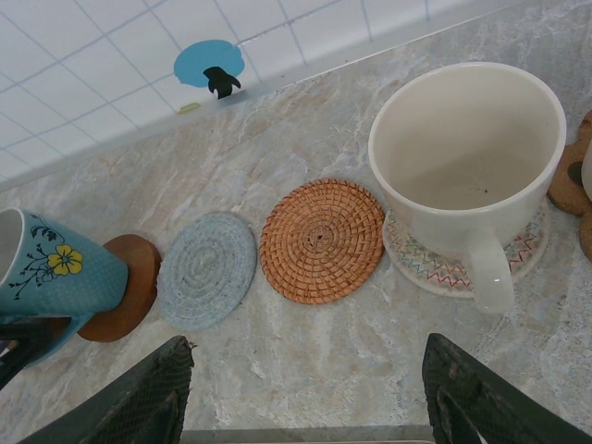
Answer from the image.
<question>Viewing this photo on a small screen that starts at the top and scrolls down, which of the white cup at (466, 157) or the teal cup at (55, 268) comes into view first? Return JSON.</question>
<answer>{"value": "the white cup"}</answer>
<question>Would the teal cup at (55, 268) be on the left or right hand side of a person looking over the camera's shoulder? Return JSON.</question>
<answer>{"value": "left"}</answer>
